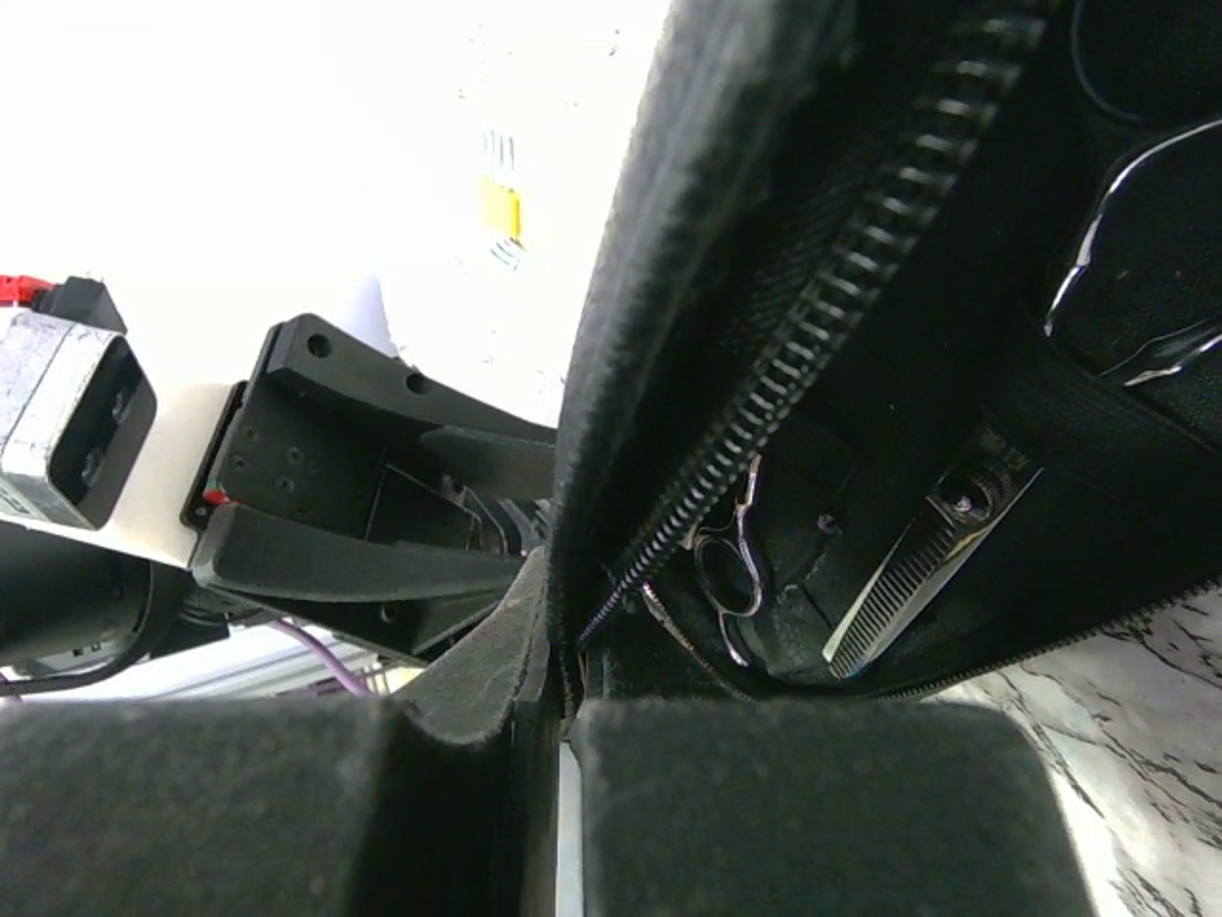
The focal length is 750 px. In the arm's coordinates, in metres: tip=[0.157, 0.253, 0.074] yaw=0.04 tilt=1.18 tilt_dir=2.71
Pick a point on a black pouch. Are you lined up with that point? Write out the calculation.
Black pouch: pixel (892, 415)
Spot straight below the gripper: (834, 497)
Offset right in the picture ≈ 0.028 m
Offset up in the picture ≈ 0.033 m
Picture right, in the arm's axes = (cos(yaw), sin(yaw)) = (cos(0.04), sin(0.04)) = (0.999, 0.040)
Picture up, in the arm's axes = (-sin(yaw), cos(yaw)) = (-0.040, 0.999)
Move = offset right × picture right + offset up × picture up = 0.028 × (0.999, 0.040) + 0.033 × (-0.040, 0.999) = (0.027, 0.034) m
Target = tip + move = (0.157, 0.253) + (0.027, 0.034) = (0.184, 0.287) m
Length of the move = √(0.027² + 0.034²) = 0.043 m
Lined up (within 0.02 m)? 0.043 ≥ 0.02, so no
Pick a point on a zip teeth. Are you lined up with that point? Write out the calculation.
Zip teeth: pixel (969, 85)
Spot straight below the gripper: (834, 497)
Offset right in the picture ≈ 0.068 m
Offset up in the picture ≈ 0.083 m
Picture right, in the arm's axes = (cos(yaw), sin(yaw)) = (cos(0.04), sin(0.04)) = (0.999, 0.040)
Picture up, in the arm's axes = (-sin(yaw), cos(yaw)) = (-0.040, 0.999)
Move = offset right × picture right + offset up × picture up = 0.068 × (0.999, 0.040) + 0.083 × (-0.040, 0.999) = (0.065, 0.086) m
Target = tip + move = (0.157, 0.253) + (0.065, 0.086) = (0.222, 0.339) m
Length of the move = √(0.065² + 0.086²) = 0.108 m
Lined up (within 0.02 m)? 0.108 ≥ 0.02, so no
